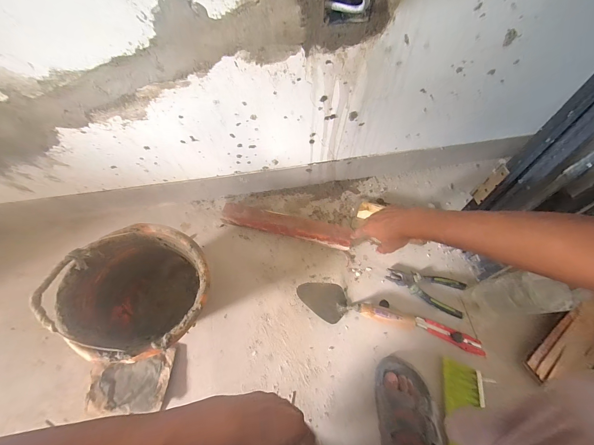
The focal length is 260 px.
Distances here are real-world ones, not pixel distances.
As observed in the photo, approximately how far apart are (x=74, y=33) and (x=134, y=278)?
0.450 metres

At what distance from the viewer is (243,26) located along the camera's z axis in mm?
364

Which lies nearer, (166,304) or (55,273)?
(55,273)

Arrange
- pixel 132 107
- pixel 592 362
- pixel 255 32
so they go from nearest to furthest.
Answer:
pixel 255 32, pixel 132 107, pixel 592 362

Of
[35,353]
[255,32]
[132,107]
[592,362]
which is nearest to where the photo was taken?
[255,32]

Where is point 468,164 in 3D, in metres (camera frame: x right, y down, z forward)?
(0.524, -0.177, 0.779)

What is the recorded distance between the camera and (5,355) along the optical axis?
1.922ft

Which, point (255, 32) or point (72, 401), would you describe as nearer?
point (255, 32)

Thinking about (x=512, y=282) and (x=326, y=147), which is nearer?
(x=512, y=282)

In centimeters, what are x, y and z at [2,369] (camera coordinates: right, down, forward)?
(-65.5, 32.8, 56.9)

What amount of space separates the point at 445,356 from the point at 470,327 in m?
0.092

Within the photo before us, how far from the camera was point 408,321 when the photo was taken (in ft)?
1.861

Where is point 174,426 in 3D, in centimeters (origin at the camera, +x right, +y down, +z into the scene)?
(-11.3, 18.8, 23.5)

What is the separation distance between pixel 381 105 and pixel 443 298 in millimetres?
469

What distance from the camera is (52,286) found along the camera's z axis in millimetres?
453

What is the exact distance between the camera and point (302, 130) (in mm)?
563

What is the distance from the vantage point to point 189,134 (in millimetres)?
526

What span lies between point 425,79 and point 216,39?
1.257ft

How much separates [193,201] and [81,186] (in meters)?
0.257

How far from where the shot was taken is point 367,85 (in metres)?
0.482

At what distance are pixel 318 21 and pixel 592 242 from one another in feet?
1.351

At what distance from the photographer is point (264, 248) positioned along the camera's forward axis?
0.685 meters

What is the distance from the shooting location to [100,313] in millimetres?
519
